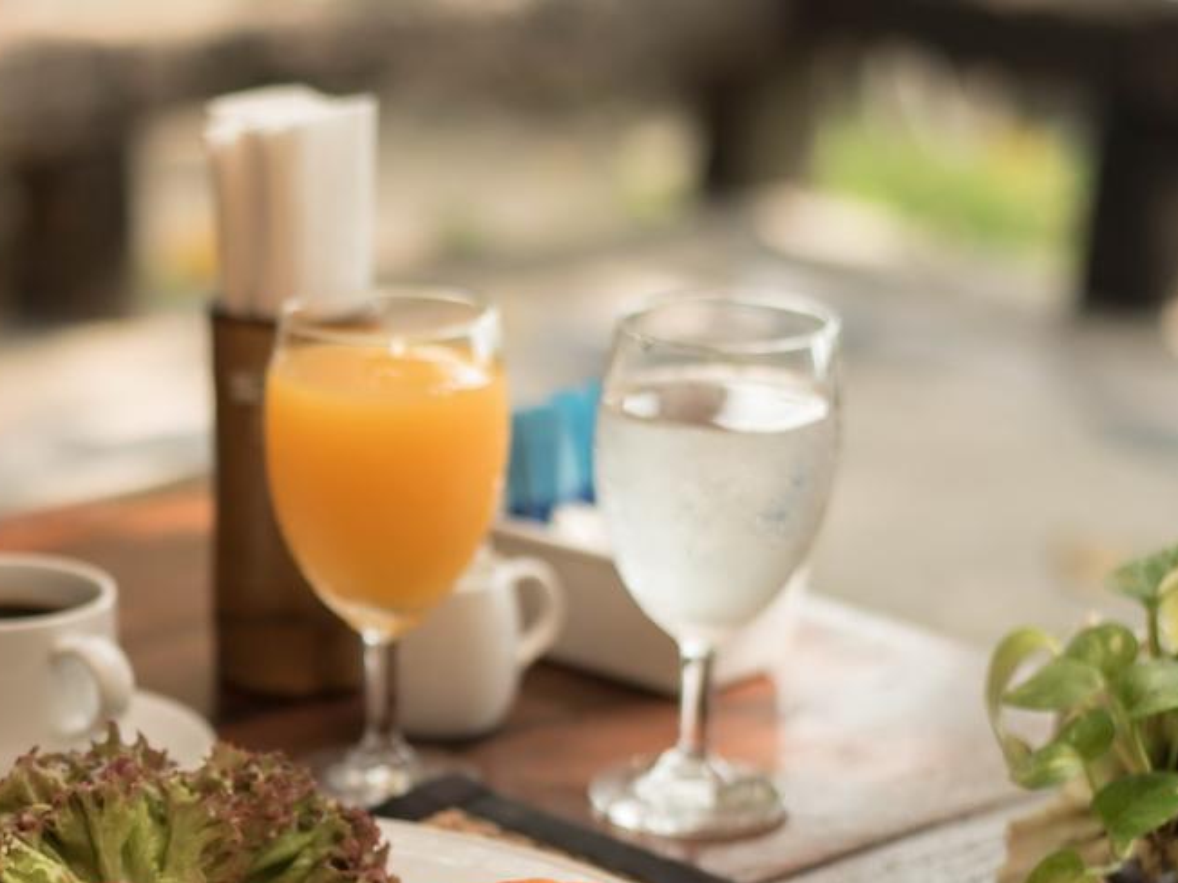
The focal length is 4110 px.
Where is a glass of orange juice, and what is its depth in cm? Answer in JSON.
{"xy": [384, 476], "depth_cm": 125.2}
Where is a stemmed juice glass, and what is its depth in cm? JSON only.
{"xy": [713, 518], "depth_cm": 122.4}
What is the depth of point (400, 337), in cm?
126.0
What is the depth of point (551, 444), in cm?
147.0
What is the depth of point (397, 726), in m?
1.331
